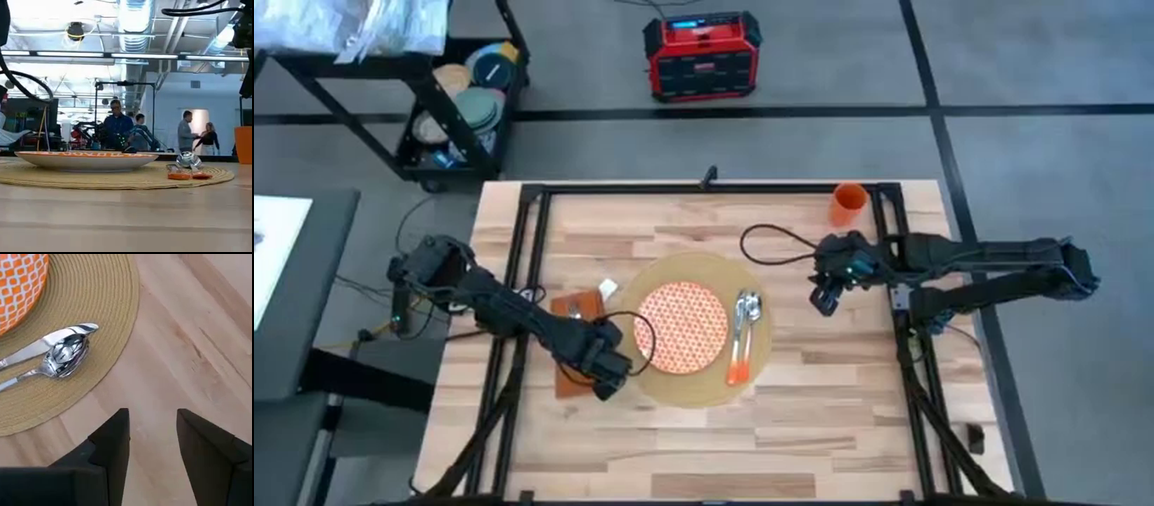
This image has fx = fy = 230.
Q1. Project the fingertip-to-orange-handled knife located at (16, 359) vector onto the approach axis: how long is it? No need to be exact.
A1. 15 centimetres.

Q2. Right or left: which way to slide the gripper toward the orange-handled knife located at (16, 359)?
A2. Left.

